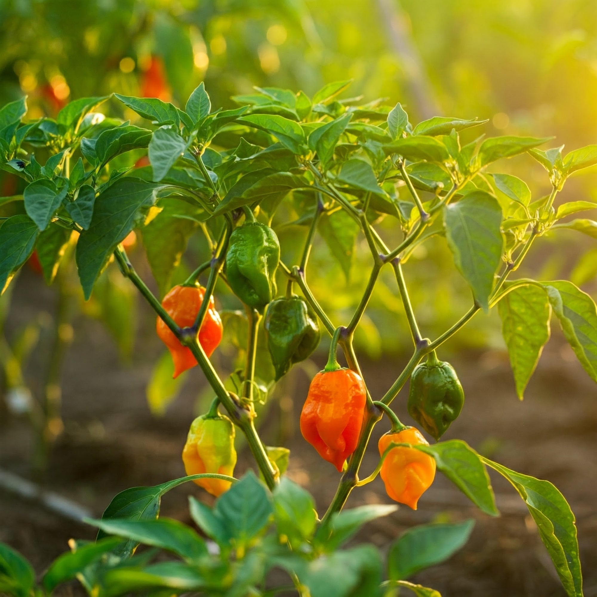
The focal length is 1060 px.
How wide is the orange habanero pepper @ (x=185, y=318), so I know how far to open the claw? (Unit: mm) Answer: 34 mm
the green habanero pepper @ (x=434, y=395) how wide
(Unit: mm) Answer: 27 mm
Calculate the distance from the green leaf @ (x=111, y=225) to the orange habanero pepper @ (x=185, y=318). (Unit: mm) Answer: 79 mm
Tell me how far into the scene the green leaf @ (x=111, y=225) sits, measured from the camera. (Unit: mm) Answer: 486 mm
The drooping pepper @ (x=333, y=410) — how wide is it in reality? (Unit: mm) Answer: 29 mm
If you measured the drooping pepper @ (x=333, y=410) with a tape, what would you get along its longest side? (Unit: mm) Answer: 64 mm
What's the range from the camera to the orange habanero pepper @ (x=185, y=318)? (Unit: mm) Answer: 546 mm
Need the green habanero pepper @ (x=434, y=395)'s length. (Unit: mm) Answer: 42 mm
